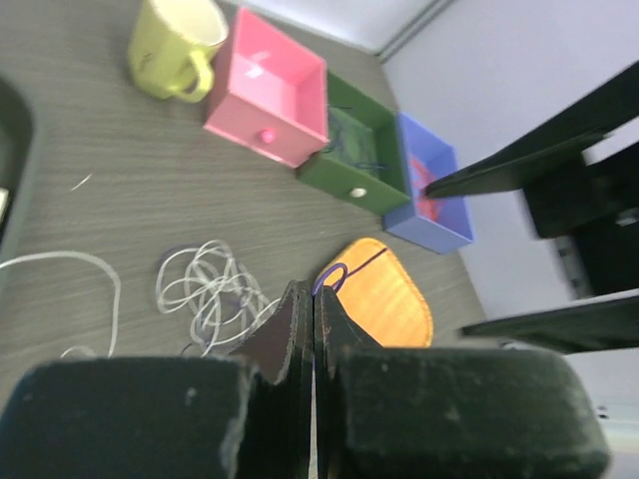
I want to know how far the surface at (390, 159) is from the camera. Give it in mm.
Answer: 701 millimeters
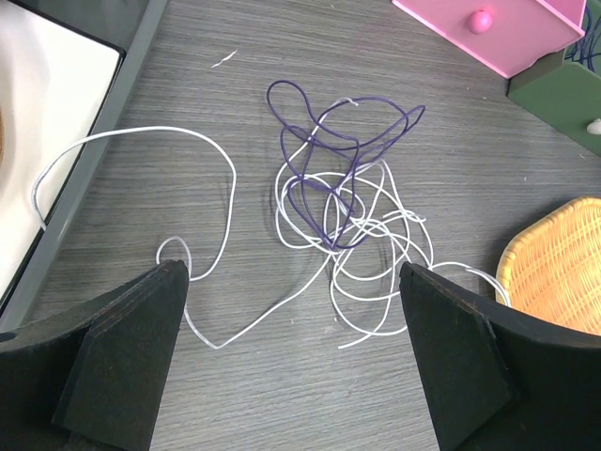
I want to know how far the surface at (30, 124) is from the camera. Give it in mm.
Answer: 193 millimeters
